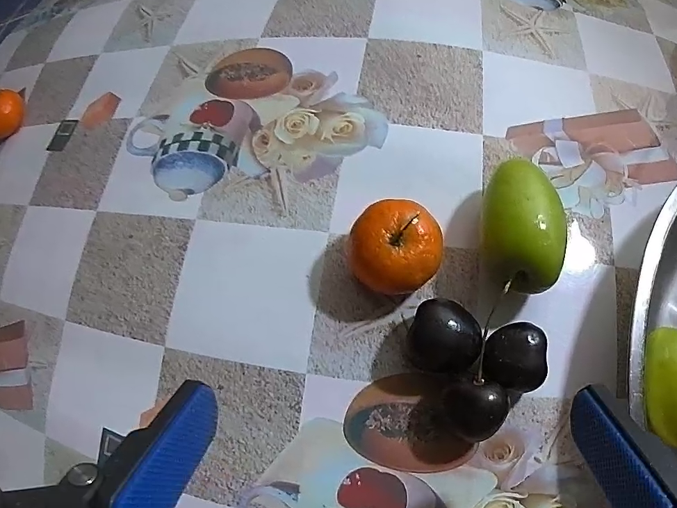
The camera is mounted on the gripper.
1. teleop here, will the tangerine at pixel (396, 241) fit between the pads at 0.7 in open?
nope
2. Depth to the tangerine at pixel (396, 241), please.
The tangerine at pixel (396, 241) sits 6.1 in from the camera.
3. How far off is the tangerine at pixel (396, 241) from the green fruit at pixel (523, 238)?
The vector from the green fruit at pixel (523, 238) to the tangerine at pixel (396, 241) has a length of 1.8 in.
